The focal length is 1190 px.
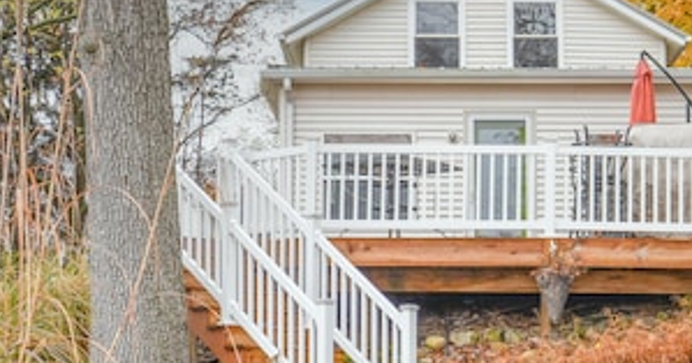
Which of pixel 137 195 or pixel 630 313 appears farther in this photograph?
pixel 630 313

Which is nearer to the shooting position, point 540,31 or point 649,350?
point 649,350

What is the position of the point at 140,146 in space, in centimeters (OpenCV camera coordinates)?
(-120, -21, 725)

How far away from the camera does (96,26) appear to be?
7250mm

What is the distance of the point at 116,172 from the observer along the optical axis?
7224 mm

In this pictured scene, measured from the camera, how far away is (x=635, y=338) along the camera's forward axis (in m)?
8.37

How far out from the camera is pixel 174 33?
20.0m

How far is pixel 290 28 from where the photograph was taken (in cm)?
1563

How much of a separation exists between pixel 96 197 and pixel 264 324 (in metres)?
1.63

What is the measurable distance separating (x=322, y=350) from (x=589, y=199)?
3823mm

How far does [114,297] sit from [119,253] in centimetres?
25

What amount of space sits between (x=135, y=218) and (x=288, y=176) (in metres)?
3.11

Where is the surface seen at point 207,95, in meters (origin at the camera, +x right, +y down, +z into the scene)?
(-2.40, -1.51, 21.37)

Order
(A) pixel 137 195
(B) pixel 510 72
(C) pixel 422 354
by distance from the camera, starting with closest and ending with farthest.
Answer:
(A) pixel 137 195 → (C) pixel 422 354 → (B) pixel 510 72

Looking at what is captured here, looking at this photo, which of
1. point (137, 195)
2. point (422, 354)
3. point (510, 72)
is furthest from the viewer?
point (510, 72)

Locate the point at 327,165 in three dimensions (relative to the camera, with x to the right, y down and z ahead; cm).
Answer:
(-16, -14, 1057)

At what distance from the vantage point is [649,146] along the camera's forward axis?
1092 centimetres

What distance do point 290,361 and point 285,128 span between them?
7284mm

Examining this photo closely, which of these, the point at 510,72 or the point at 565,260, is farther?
the point at 510,72

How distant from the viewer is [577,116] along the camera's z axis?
48.2 feet

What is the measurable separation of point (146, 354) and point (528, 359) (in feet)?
9.25

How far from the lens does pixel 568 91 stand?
14700 mm

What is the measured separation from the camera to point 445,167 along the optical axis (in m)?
13.8
